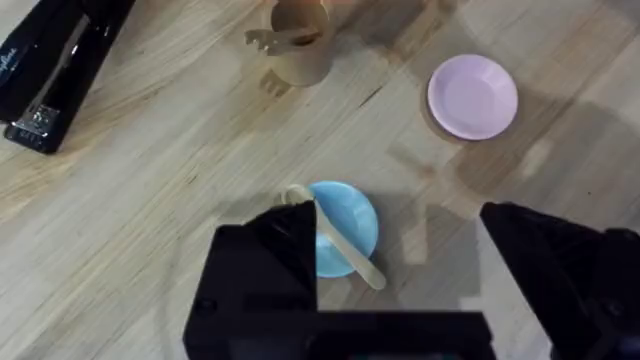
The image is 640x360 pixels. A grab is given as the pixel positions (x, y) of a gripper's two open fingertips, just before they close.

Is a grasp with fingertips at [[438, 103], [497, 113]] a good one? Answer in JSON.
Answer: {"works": false, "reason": "too_narrow"}

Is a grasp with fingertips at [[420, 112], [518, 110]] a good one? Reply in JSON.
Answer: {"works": true}

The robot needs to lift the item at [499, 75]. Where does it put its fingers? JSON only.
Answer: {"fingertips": [[432, 66], [504, 136]]}

